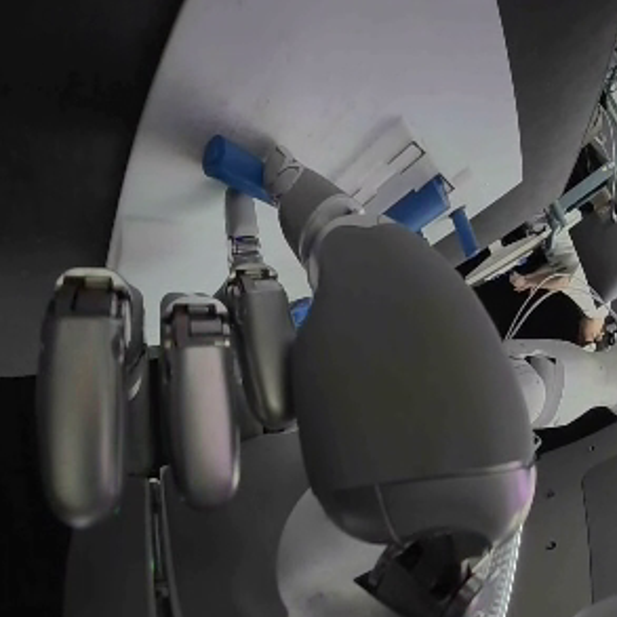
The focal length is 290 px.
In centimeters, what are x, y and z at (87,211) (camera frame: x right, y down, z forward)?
(-10.9, -3.5, 11.1)

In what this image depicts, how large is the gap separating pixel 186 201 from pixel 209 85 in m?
0.06

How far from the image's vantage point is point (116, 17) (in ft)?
0.17

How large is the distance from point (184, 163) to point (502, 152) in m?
0.26

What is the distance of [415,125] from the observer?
0.14m

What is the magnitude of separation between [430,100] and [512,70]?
0.07 metres

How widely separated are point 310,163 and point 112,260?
12.5 cm

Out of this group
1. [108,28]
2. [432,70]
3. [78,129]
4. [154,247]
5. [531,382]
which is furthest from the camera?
[531,382]

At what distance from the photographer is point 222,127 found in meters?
0.10

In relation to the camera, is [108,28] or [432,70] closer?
[108,28]

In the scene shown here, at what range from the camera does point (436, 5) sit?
0.08 metres

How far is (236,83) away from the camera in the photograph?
8.6 cm

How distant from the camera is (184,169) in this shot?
0.11 meters

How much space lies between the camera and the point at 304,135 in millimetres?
121

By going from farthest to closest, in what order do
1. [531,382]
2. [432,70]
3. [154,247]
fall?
[531,382] > [154,247] > [432,70]

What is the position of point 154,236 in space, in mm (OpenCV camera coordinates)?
(-87, -31, 144)

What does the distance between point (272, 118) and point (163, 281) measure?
132 mm

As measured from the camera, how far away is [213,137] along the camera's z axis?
102 mm

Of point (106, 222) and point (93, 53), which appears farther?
point (106, 222)

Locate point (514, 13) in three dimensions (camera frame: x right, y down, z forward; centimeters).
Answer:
(10.5, -11.3, 8.7)

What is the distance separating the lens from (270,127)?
0.359ft

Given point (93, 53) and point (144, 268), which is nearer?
point (93, 53)
